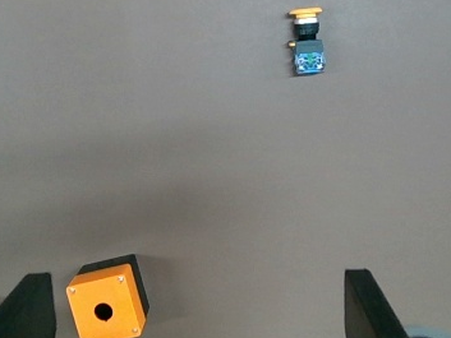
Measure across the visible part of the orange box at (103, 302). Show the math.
Physical span ≈ 8.5 cm
Endpoints: (72, 310), (144, 292)
Span in pixels = √((144 - 72)² + (310 - 292)²) = 74 px
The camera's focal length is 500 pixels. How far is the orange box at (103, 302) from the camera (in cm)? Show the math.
Depth = focal length · physical span / span in pixels = 500 · 8.5 / 74 = 57.4 cm
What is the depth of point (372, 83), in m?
0.608
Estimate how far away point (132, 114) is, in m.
0.615
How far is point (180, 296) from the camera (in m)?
0.637
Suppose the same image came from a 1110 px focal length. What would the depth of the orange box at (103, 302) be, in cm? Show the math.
Depth = focal length · physical span / span in pixels = 1110 · 8.5 / 74 = 127.5 cm
